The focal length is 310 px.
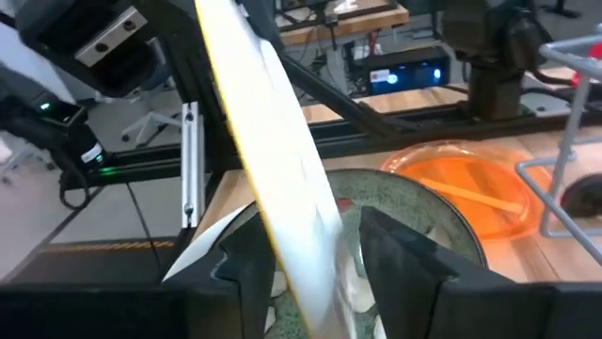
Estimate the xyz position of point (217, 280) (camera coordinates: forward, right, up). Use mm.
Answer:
(58, -16, -22)

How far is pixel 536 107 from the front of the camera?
36.9cm

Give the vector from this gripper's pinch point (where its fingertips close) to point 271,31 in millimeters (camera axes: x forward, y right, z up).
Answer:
(24, -23, 78)

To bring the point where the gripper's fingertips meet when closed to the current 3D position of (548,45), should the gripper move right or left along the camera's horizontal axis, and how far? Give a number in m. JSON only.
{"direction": "right", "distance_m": 0.128}

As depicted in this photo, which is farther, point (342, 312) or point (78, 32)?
point (78, 32)

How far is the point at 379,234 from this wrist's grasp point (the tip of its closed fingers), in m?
0.025

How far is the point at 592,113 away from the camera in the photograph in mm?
348

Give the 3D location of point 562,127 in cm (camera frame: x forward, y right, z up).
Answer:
(35.6, 31.1, 4.7)

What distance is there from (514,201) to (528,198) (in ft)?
0.041

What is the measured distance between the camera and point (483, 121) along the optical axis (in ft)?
1.229

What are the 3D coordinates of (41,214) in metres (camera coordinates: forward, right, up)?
(1.859, -1.585, -0.289)

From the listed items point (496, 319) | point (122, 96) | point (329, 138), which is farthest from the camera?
point (329, 138)

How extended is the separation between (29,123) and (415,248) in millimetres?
518

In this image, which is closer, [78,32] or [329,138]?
[78,32]

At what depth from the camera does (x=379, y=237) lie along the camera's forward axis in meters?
0.087

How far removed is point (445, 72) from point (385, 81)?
336mm

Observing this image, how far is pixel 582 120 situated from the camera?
13.78 inches

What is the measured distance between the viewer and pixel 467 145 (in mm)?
364

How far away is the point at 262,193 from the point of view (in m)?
0.074

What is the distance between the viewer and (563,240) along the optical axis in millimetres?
239

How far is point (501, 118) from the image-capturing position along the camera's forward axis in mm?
365

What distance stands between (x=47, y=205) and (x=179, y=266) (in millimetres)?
2268

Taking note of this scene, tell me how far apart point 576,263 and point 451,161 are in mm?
150

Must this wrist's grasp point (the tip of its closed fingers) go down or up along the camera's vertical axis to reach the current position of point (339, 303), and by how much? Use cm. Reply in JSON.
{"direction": "down", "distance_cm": 2.1}

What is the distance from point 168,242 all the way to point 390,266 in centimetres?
31.8

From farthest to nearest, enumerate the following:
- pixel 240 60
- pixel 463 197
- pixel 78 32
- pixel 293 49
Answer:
pixel 293 49 > pixel 463 197 > pixel 78 32 > pixel 240 60

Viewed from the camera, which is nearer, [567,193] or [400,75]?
[567,193]
